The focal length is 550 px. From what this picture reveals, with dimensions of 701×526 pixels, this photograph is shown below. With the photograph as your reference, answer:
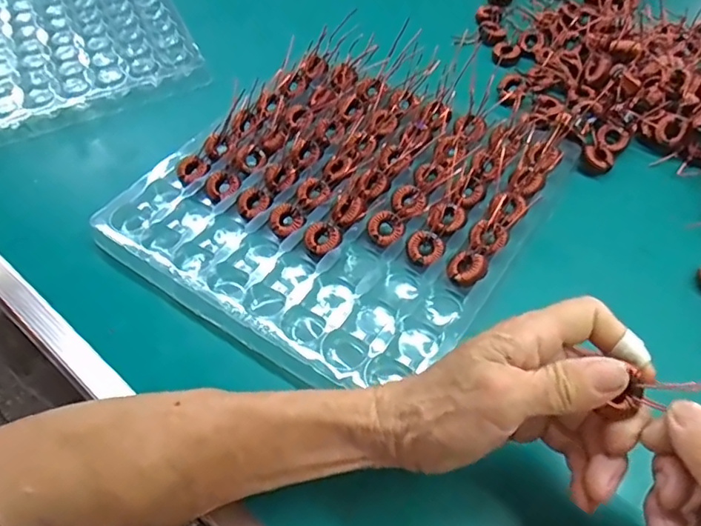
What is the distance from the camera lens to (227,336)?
379 mm

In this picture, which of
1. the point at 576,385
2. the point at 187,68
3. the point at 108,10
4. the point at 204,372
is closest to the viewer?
the point at 576,385

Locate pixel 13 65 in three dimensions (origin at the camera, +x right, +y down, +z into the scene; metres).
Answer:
(-0.358, -0.210, 0.579)

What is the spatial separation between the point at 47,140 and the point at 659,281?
53.7 cm

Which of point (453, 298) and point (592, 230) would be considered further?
point (592, 230)

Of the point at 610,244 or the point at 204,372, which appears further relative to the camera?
the point at 610,244

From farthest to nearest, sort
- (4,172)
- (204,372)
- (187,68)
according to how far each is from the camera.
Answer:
(187,68) > (4,172) > (204,372)

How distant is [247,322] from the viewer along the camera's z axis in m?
0.36

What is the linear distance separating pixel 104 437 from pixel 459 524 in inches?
7.72

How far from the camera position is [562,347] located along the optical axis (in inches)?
10.49

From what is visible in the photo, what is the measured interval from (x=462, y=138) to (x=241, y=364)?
0.26 m

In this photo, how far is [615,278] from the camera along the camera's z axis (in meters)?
0.40

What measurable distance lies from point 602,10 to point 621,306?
0.36 meters

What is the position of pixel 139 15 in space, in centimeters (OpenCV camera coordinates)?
(-24.2, -28.4, 62.6)

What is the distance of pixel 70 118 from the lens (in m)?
0.52

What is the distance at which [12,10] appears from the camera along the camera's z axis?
2.087 ft

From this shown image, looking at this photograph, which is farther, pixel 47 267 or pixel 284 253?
pixel 47 267

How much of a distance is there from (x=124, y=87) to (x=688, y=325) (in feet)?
1.75

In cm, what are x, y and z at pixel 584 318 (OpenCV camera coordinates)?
(11.3, 2.7, 26.4)

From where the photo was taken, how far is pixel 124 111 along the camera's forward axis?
20.90 inches

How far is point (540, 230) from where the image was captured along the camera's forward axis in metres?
0.42

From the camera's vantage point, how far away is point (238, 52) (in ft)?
1.88

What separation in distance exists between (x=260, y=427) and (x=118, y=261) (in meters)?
0.22
